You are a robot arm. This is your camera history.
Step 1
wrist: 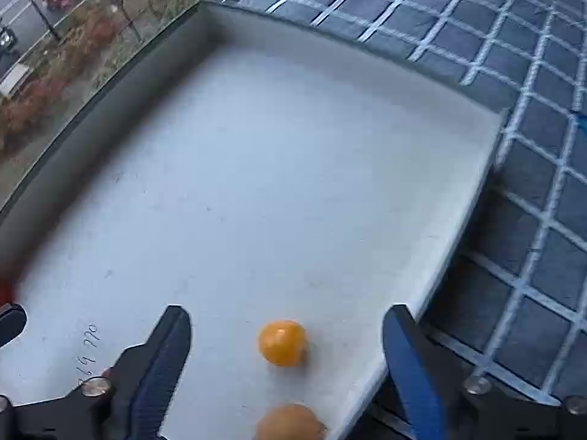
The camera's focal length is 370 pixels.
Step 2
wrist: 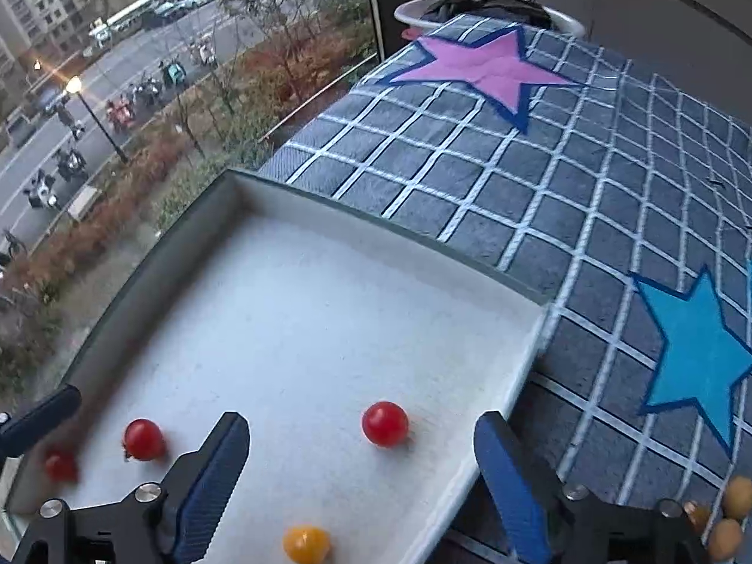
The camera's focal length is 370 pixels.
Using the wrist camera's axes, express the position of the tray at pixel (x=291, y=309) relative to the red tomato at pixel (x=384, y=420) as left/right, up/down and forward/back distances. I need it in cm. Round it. 5 cm left, 5 cm up, 5 cm forward
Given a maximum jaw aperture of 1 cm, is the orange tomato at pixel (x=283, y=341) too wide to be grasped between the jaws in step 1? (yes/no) Yes
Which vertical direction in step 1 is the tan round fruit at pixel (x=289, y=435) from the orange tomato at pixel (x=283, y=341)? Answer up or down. Down
